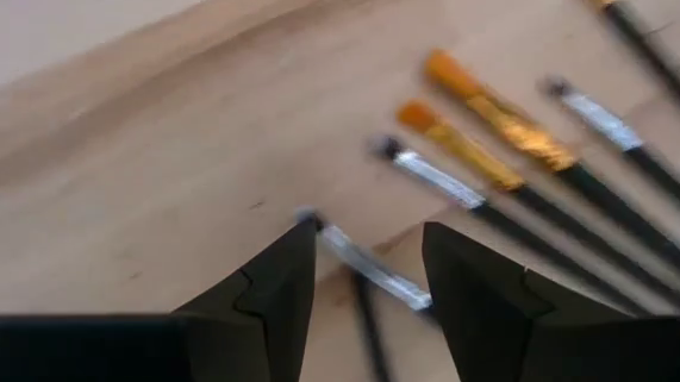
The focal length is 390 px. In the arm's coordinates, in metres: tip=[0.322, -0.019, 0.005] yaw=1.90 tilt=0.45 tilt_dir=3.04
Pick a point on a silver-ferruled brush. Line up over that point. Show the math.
Silver-ferruled brush: pixel (372, 269)
Spot straight below the gripper: (355, 235)
Error right in the picture ≈ 0.006 m
Error up in the picture ≈ -0.011 m
Picture right, in the arm's axes = (cos(yaw), sin(yaw)) = (cos(1.90), sin(1.90)) = (-0.323, 0.946)
Picture up, in the arm's axes = (-sin(yaw), cos(yaw)) = (-0.946, -0.323)
Move = error right * picture right + error up * picture up = 0.006 * (-0.323, 0.946) + (-0.011) * (-0.946, -0.323) = (0.008, 0.009) m
Target = tip + move = (0.322, -0.019) + (0.008, 0.009) = (0.330, -0.010) m
Distance to move = sqrt(0.008^2 + 0.009^2) = 0.012 m
Already lined up (within 0.02 m)? 0.012 < 0.02, so yes
